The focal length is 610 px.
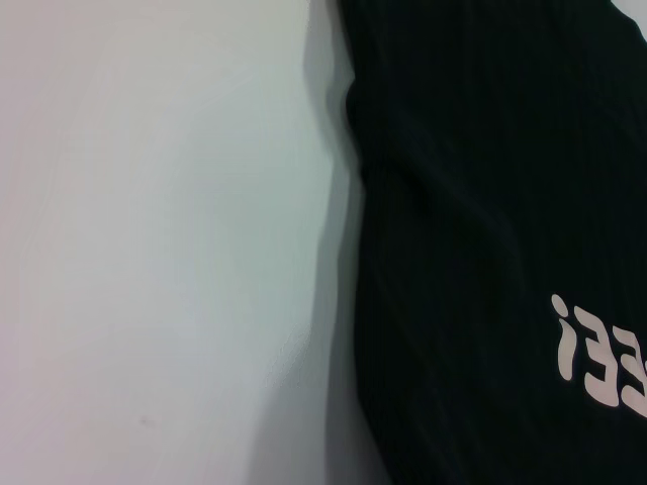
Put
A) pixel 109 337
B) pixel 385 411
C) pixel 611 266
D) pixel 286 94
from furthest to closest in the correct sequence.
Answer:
pixel 611 266
pixel 286 94
pixel 385 411
pixel 109 337

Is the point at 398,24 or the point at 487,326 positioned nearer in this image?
the point at 487,326

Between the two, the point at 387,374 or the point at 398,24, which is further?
the point at 398,24

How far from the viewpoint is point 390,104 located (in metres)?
0.272

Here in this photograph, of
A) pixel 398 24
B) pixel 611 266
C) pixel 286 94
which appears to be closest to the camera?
pixel 286 94

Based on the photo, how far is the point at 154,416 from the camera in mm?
167

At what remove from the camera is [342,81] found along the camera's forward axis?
29.0 cm

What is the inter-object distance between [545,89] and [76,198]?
35.7 centimetres

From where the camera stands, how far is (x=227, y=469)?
6.88 inches

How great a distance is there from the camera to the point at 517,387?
27.2 cm

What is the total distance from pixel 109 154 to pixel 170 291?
0.153 ft

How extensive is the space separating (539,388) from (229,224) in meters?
0.169

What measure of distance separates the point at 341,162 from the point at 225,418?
12.7cm

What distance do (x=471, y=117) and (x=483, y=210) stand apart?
72 mm

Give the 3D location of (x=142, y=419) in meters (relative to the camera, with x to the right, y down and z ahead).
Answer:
(-0.046, 0.046, 0.164)

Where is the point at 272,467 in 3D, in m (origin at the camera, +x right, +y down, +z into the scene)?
(-0.013, 0.066, 0.184)

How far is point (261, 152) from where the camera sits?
235mm

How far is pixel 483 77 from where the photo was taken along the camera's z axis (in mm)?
371

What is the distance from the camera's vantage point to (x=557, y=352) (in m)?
0.311

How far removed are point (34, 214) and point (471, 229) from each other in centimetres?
18.1

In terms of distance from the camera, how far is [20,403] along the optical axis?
5.78 inches

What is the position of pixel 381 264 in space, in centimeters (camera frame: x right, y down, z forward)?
(2.5, 0.7, 23.7)
